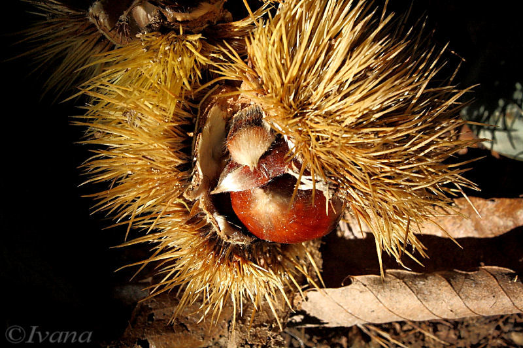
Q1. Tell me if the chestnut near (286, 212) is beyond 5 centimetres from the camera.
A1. Yes

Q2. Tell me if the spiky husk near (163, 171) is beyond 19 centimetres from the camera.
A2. No

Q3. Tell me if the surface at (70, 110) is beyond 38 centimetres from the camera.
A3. No

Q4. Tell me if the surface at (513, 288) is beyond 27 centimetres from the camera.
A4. No

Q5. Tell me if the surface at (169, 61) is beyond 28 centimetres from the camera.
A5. No

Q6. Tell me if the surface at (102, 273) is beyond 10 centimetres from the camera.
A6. Yes

